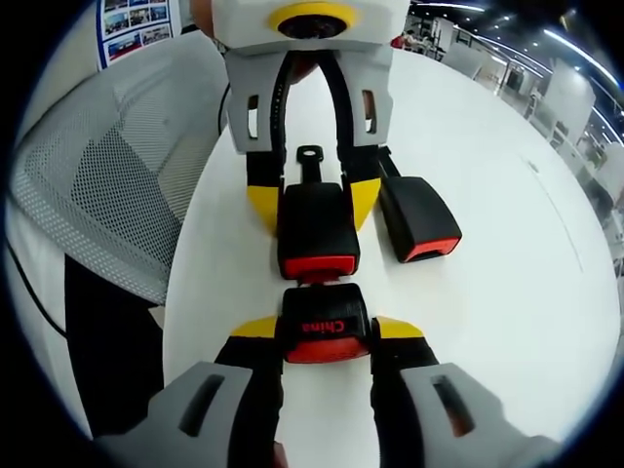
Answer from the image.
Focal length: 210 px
Q1. I want to know how far the spot at pixel <150, 293> is from the camera.
a) 18.0 centimeters
b) 26.8 centimeters
c) 12.1 centimeters
d) 39.8 centimeters
A1. c) 12.1 centimeters

Q2. Order the spot at pixel <373, 134> and the spot at pixel <314, 87> by distance to the camera: which is closest?
a) the spot at pixel <314, 87>
b) the spot at pixel <373, 134>
A2. b) the spot at pixel <373, 134>

Q3. what depth is the spot at pixel <335, 93> at
a) 20.5 centimeters
b) 29.4 centimeters
c) 10.0 centimeters
d) 14.3 centimeters
A3. c) 10.0 centimeters

Q4. Estimate how far the spot at pixel <400, 153> lies from the spot at pixel <314, 87> in the physical scene.
a) 25.3 centimeters
b) 17.2 centimeters
A4. a) 25.3 centimeters

Q5. what depth is the spot at pixel <391, 324> at
a) 3.7 centimeters
b) 5.9 centimeters
c) 15.4 centimeters
d) 9.5 centimeters
A5. d) 9.5 centimeters

Q6. From the camera, how far is the spot at pixel <400, 153>?
a) 15.8 centimeters
b) 10.9 centimeters
c) 23.0 centimeters
A6. c) 23.0 centimeters

Q7. Find the real distance, not the image one, between the spot at pixel <335, 93> and the spot at pixel <391, 324>.
a) 8.7 centimeters
b) 13.2 centimeters
A7. b) 13.2 centimeters

Q8. Depth estimate for the spot at pixel <341, 406>, please.
a) 9.5 centimeters
b) 5.5 centimeters
c) 16.5 centimeters
A8. a) 9.5 centimeters

